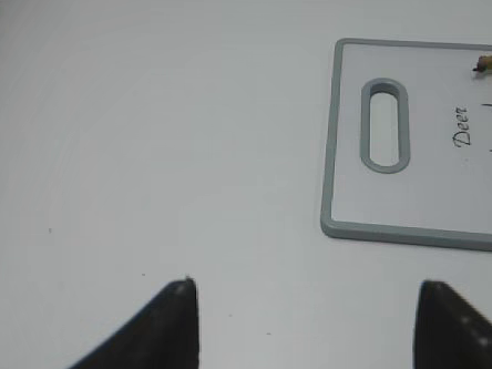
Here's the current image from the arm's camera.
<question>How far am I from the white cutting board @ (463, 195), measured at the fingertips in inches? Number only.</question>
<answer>12.7</answer>
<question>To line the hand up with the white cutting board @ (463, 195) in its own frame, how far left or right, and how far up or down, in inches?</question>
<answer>right: 4.9, down: 3.4</answer>
